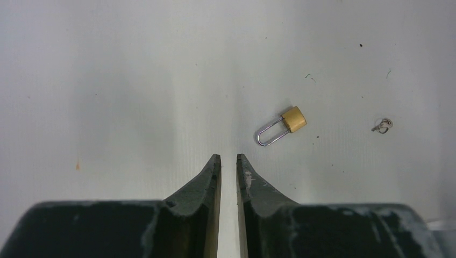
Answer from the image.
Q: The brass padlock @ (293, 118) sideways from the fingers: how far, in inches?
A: right by 3.5 inches
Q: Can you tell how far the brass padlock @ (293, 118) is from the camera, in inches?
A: 12.6 inches
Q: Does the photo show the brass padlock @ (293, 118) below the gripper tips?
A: no
